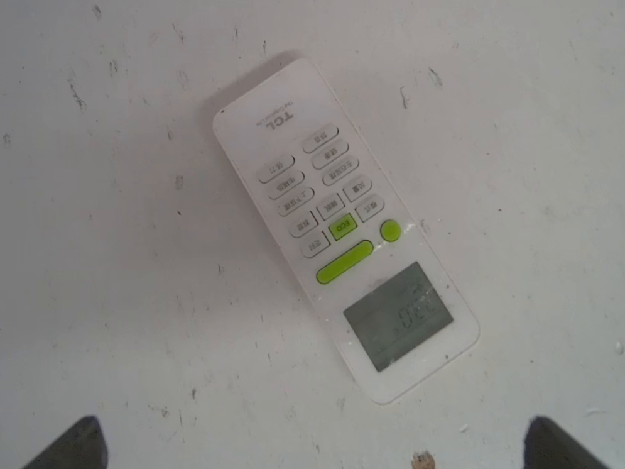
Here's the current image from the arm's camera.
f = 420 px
Q1. Are my finger tips less than 19 cm off from the white remote control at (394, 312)? True or false?
A1. true

